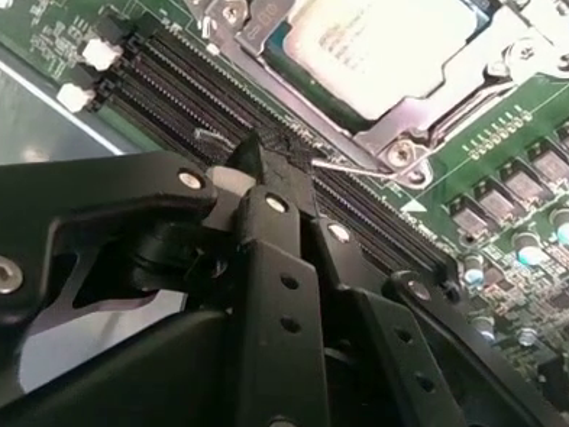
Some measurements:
pixel (537, 144) distance from lens:
183 millimeters
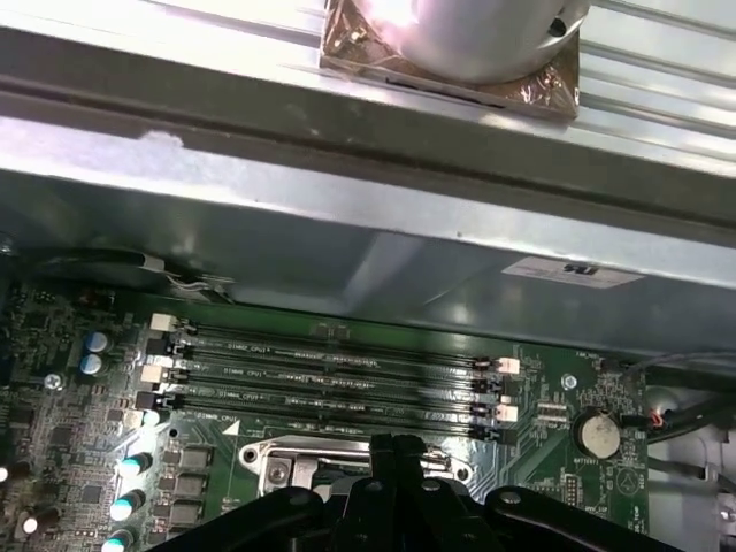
pixel (301, 55) distance from lens:
261 millimeters
